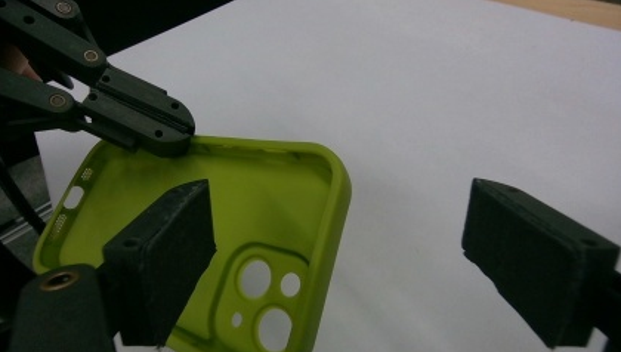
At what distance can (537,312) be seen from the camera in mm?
70

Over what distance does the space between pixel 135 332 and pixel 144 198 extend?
9.9 cm

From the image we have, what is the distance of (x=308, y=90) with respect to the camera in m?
0.322

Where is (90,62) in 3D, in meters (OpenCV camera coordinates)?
(-0.087, -0.045, 0.126)

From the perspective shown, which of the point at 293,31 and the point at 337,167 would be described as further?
the point at 293,31

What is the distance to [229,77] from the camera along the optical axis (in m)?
0.361

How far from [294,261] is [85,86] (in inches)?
17.05

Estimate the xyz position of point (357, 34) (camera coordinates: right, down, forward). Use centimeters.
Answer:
(5.5, -16.7, 37.8)

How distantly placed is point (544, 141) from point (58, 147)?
440 millimetres

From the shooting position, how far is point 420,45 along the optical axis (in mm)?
343

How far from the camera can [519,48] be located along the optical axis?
312mm

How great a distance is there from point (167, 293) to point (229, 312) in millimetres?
45

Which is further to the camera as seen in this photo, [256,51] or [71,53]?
[256,51]

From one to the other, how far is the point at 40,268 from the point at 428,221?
213 mm

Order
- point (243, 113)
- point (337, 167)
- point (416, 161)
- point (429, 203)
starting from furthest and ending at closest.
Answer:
point (243, 113) → point (416, 161) → point (429, 203) → point (337, 167)

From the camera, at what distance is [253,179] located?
0.125 m

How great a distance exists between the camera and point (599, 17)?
35.1cm

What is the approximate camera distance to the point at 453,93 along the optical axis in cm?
28.4

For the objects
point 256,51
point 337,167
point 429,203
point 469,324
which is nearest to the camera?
point 337,167

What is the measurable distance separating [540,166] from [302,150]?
7.76 inches

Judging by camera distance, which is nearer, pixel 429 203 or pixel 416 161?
pixel 429 203

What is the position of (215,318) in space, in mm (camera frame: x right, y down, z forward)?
(-33, 49, 110)

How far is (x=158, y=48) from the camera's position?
0.439m
